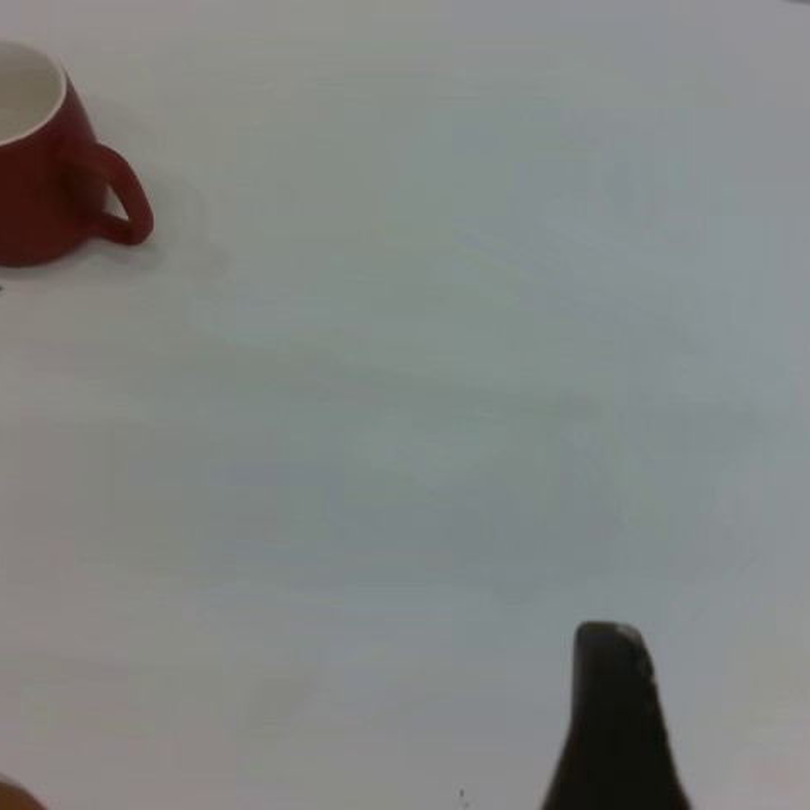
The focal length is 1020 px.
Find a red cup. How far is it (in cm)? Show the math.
Pixel: (10, 169)
Edges: (1, 42), (45, 261)
Size in pixels = sqrt((45 - 1)^2 + (261 - 42)^2) = 223 px
Real size ≈ 10.6 cm
Depth = focal length * real size / size in pixels = 1020 * 10.6 / 223 = 48.5 cm
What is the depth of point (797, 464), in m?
0.520
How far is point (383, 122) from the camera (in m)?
0.616
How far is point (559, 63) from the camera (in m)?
0.652
